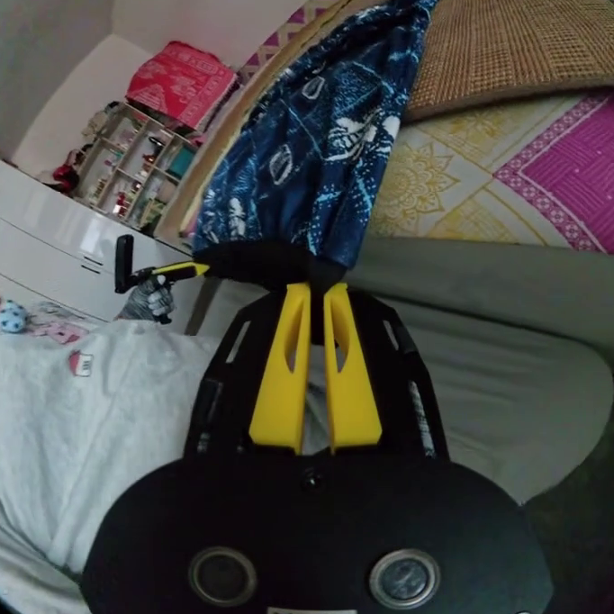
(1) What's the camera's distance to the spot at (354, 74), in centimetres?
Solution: 21.8 centimeters.
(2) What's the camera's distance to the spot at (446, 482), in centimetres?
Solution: 4.4 centimeters.
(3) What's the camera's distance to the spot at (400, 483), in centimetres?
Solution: 4.5 centimeters.
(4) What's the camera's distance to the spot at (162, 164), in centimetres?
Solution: 225.6 centimeters.
